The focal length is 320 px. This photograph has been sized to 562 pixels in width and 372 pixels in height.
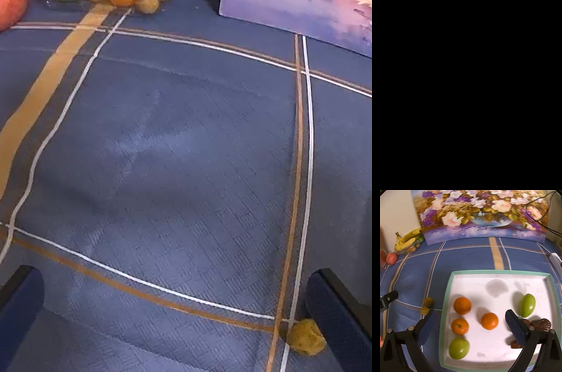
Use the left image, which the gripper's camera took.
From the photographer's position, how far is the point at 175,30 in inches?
11.62

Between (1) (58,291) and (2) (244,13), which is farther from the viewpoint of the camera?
(2) (244,13)

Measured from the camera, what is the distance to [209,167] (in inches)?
8.91

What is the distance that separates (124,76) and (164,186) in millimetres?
112

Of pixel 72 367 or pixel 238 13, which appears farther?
pixel 238 13

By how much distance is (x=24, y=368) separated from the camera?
0.156 m

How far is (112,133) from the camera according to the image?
23.3cm

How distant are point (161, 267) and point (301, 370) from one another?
0.376ft

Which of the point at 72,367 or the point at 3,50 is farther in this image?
the point at 3,50

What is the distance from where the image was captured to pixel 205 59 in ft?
0.903

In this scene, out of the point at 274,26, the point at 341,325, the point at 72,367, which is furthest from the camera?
the point at 274,26

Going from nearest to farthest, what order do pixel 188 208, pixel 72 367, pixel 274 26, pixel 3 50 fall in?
pixel 72 367
pixel 188 208
pixel 3 50
pixel 274 26

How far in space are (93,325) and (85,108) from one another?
0.543ft

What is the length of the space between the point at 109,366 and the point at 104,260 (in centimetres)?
6.8

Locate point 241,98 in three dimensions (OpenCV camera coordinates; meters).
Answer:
(0.047, -0.073, 0.256)

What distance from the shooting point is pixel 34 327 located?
16.8cm

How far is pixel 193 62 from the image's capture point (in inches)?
10.75

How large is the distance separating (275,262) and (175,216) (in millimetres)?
74

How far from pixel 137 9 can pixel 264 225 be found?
0.862 ft

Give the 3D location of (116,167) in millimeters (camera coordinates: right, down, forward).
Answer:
(-49, -13, 221)

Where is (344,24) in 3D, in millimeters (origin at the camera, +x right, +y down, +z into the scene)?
(179, -177, 286)

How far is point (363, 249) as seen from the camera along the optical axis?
0.206 meters

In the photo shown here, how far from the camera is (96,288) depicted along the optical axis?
0.184 metres
